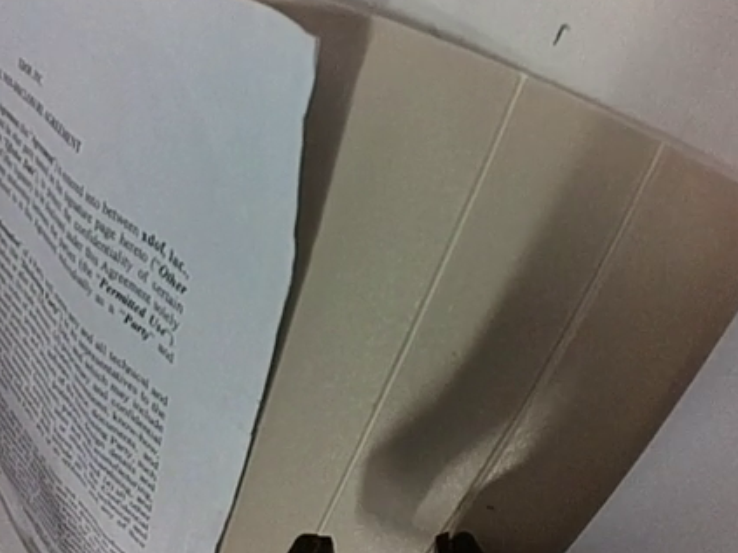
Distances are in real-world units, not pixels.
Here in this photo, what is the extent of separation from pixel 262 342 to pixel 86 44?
0.272ft

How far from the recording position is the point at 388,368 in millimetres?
95

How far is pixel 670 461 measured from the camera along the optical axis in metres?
0.073

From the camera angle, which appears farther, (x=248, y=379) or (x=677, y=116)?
(x=248, y=379)

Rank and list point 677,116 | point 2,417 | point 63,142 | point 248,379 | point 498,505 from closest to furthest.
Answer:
point 677,116 → point 498,505 → point 248,379 → point 63,142 → point 2,417

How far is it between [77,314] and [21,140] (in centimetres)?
5.3

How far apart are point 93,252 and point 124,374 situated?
30 millimetres

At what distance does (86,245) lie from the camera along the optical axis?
13.5 centimetres

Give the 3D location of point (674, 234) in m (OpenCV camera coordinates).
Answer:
(0.038, -0.005, 0.068)

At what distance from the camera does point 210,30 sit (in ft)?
0.333

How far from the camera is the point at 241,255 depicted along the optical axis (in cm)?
10.7

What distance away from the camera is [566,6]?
7.0 centimetres

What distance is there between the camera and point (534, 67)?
2.94 inches

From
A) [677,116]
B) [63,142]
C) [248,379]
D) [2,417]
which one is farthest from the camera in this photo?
[2,417]

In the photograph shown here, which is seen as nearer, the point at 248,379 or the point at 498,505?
the point at 498,505

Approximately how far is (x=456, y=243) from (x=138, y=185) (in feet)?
0.237

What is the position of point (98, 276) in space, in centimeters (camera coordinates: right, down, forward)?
(-6.5, 0.0, 13.4)

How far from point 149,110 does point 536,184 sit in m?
0.080

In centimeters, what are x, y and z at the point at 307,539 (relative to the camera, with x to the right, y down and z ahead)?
(-1.0, 4.2, 8.9)

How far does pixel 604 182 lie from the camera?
7.2cm

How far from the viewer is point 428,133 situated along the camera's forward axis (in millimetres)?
84
